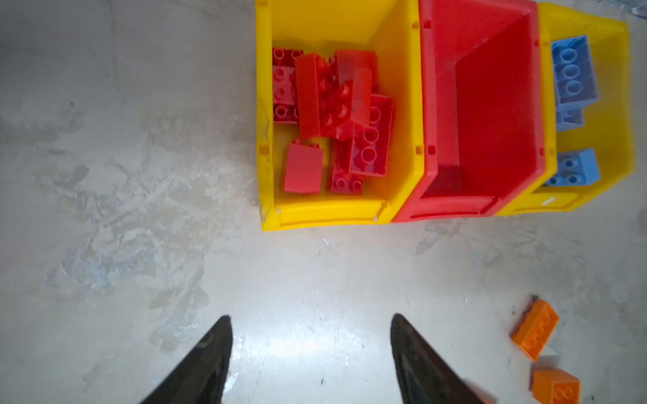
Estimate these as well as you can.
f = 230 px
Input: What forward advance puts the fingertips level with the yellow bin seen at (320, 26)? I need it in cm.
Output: Approx. 17.6 centimetres
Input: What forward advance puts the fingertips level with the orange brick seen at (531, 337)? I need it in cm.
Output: Approx. 11.0 centimetres
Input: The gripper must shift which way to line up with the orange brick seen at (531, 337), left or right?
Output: Right
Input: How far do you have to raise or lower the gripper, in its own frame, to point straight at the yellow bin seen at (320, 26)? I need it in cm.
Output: 12.3 centimetres up
